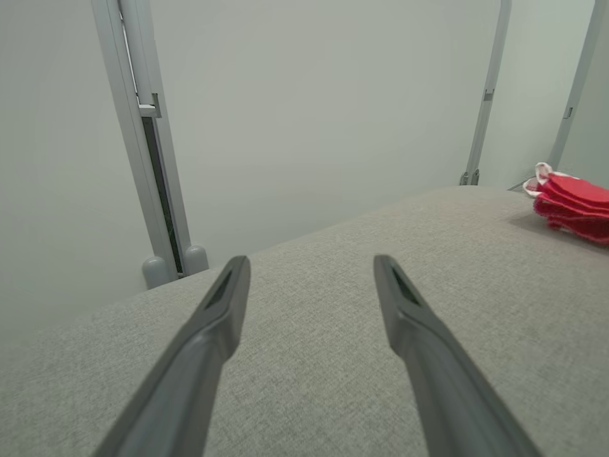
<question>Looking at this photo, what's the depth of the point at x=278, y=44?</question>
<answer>56.6 cm.</answer>
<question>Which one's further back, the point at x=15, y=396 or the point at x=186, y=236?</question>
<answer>The point at x=186, y=236.</answer>
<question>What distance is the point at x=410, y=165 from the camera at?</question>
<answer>91.6 cm.</answer>
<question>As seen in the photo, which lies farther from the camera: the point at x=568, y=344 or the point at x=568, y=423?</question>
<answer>The point at x=568, y=344.</answer>
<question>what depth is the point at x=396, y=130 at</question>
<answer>82.9 cm.</answer>
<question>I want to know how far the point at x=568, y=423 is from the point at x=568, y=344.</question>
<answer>7.3 cm.</answer>
